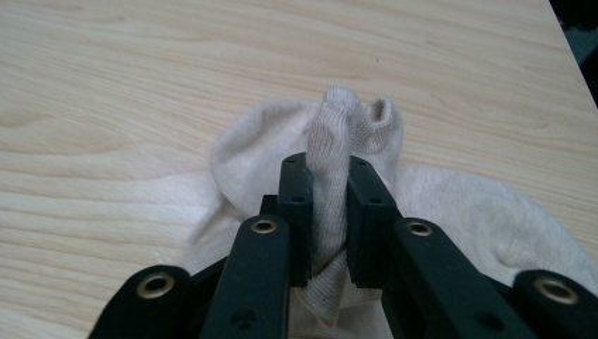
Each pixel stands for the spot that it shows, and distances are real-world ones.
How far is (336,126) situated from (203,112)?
0.339 ft

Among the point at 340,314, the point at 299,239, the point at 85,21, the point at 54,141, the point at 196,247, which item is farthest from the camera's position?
the point at 85,21

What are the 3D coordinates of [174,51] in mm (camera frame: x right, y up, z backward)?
(-83, 78, -203)

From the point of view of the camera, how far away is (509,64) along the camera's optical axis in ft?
0.770

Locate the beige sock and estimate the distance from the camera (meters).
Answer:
(353, 120), 0.111 meters

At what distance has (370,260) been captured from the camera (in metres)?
0.079

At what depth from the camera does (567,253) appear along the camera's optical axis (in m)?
0.113

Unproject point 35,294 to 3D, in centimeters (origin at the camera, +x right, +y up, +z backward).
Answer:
(-9.9, -4.7, -11.5)

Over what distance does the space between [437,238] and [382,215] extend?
0.014 meters

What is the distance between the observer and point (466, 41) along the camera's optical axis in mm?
246

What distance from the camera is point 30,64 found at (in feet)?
0.602

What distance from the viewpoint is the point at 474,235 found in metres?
0.127

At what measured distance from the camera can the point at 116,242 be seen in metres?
0.129

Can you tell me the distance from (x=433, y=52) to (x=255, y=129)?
161 millimetres

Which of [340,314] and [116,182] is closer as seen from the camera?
[340,314]

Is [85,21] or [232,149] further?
[85,21]

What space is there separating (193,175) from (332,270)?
0.300 feet

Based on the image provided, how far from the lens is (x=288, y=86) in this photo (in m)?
0.194
